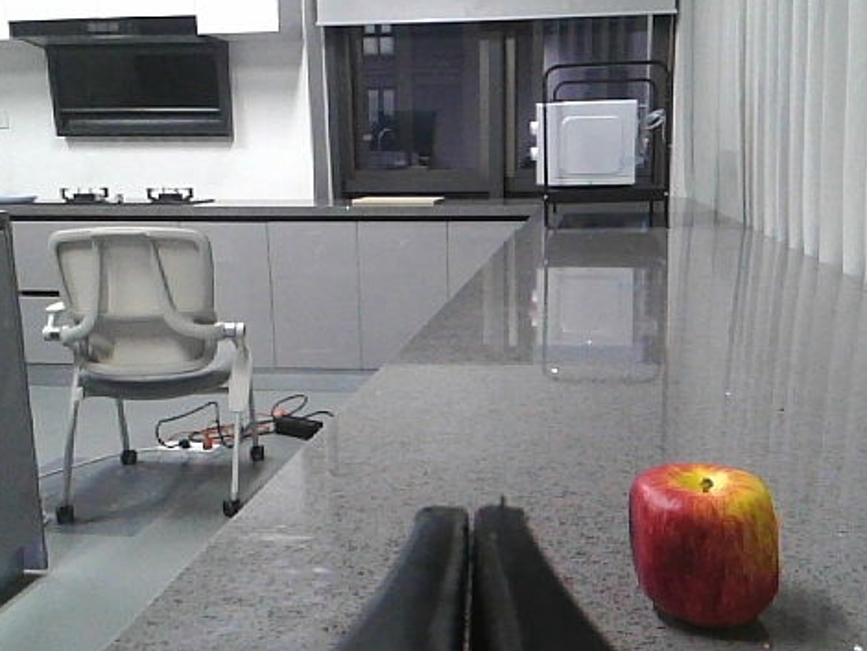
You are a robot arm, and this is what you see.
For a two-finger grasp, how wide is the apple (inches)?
2.5 in

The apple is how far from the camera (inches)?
15.6 in

